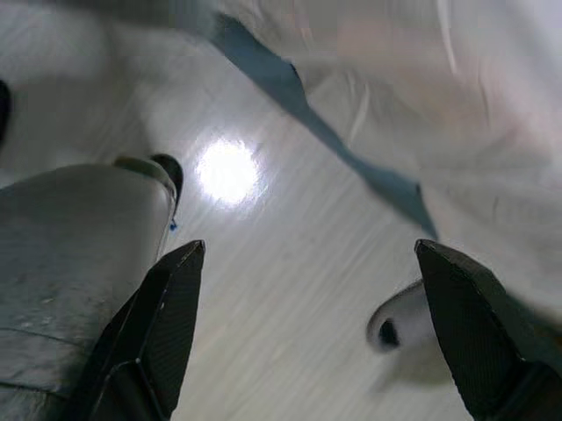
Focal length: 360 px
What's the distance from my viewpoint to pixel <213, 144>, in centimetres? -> 55.8 cm
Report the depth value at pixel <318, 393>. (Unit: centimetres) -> 69.8 cm
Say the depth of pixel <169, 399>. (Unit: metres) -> 0.078 m
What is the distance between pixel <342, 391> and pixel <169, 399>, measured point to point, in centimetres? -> 72.5 cm
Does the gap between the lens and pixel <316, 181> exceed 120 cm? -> Nope
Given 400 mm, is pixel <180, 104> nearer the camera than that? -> Nope
